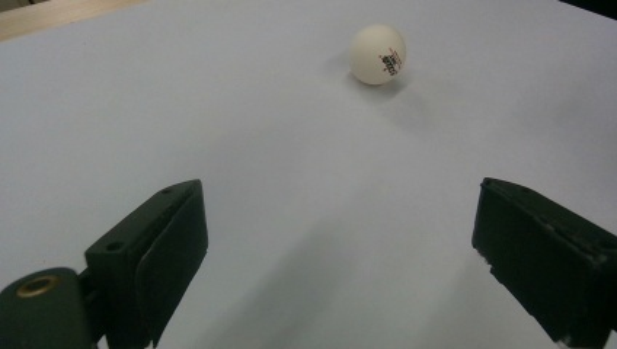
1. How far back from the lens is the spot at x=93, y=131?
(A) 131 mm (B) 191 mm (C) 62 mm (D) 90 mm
(B) 191 mm
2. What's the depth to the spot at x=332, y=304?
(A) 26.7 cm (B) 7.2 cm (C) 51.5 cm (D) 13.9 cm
(D) 13.9 cm
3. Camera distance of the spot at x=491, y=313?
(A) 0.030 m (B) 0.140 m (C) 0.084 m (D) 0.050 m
(B) 0.140 m
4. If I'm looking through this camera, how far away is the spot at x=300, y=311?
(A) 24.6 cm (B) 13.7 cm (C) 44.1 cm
(B) 13.7 cm
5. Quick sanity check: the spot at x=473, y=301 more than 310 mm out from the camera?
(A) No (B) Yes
(A) No
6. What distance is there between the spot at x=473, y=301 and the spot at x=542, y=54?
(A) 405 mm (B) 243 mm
(B) 243 mm
